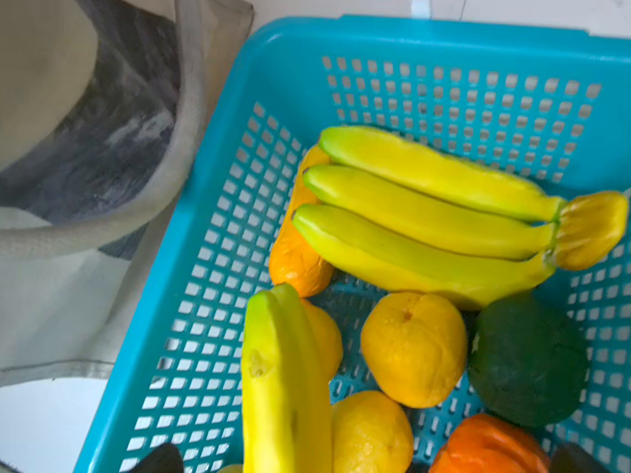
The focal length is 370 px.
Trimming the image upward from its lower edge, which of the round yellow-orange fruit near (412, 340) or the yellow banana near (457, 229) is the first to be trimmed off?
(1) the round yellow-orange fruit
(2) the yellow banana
1
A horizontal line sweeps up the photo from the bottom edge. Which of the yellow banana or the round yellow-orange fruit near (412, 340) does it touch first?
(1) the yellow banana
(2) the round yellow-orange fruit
2
